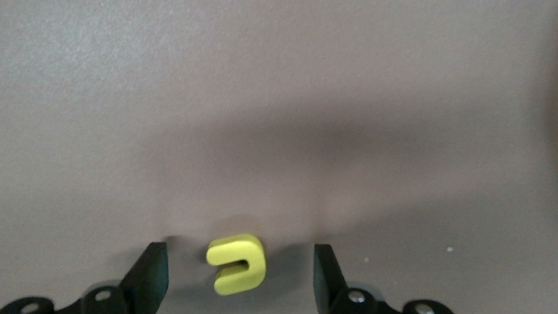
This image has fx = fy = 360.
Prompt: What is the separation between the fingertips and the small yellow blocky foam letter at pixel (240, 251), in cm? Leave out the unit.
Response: 1.2

